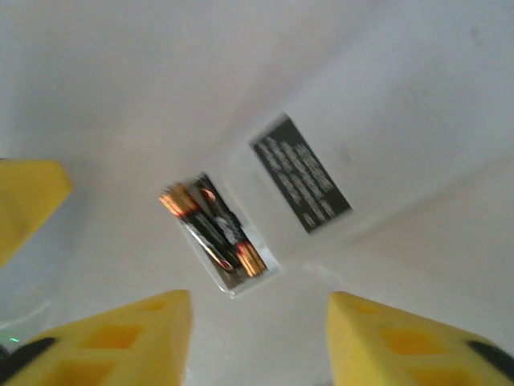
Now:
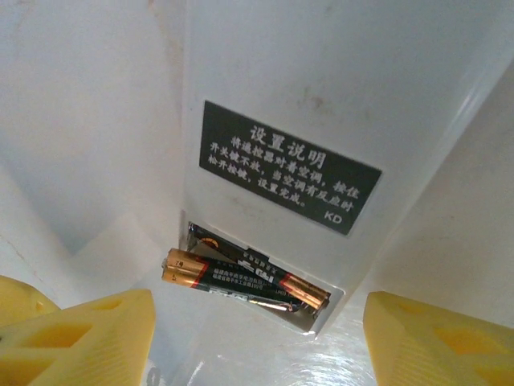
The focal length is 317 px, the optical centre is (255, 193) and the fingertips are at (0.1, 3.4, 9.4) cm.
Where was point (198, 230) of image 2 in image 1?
[204, 182]
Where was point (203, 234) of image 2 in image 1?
[206, 186]
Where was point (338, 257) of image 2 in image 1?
[293, 246]
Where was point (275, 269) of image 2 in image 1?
[240, 235]
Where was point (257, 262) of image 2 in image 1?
[231, 224]
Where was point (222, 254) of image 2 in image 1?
[208, 206]
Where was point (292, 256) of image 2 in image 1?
[266, 232]
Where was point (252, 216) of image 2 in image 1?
[259, 192]
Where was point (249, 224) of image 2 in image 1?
[253, 196]
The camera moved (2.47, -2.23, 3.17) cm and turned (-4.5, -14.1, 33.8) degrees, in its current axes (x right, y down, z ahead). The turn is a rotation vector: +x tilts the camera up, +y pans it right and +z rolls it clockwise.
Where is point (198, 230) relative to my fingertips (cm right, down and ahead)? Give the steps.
Match in image 1: (204, 182)
Lens distortion: small
Without the rotation = (204, 182) rotated by (4.5, 14.1, -33.8) degrees = (273, 166)
Parallax in x = 273 - 198 = 75 px
Pixels from centre = 273 - 255 = 18 px
Depth = (focal length × move right - pixels from centre × move ahead) / parallax = (317 × 2.47 - 18 × 3.17) / 75 = (782.99 - 57.06) / 75 = 725.93 / 75 = 9.7 cm
Right of the camera = (x - centre x) × depth / focal length = (198 - 255) × 9.7 / 317 = -1.7 cm
Down from the camera = (y - centre y) × depth / focal length = (230 - 193) × 9.7 / 317 = 1.1 cm
Offset = (right, down, depth) - fingertips = (-1.7, 1.1, 9.7) - (0.1, 3.4, 9.4) = (-1.8, -2.3, 0.3) cm
Between the fingers? no
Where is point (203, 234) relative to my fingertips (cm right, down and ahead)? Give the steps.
Match in image 1: (206, 186)
Lens distortion: small
Without the rotation = (206, 186) rotated by (4.5, 14.1, -33.8) degrees = (277, 168)
Parallax in x = 277 - 203 = 74 px
Pixels from centre = 277 - 255 = 22 px
Depth = (focal length × move right - pixels from centre × move ahead) / parallax = (317 × 2.47 - 22 × 3.17) / 74 = (782.99 - 69.74) / 74 = 713.25 / 74 = 9.6 cm
Right of the camera = (x - centre x) × depth / focal length = (203 - 255) × 9.6 / 317 = -1.6 cm
Down from the camera = (y - centre y) × depth / focal length = (234 - 193) × 9.6 / 317 = 1.2 cm
Offset = (right, down, depth) - fingertips = (-1.6, 1.2, 9.6) - (0.1, 3.4, 9.4) = (-1.7, -2.2, 0.2) cm
Between the fingers? maybe
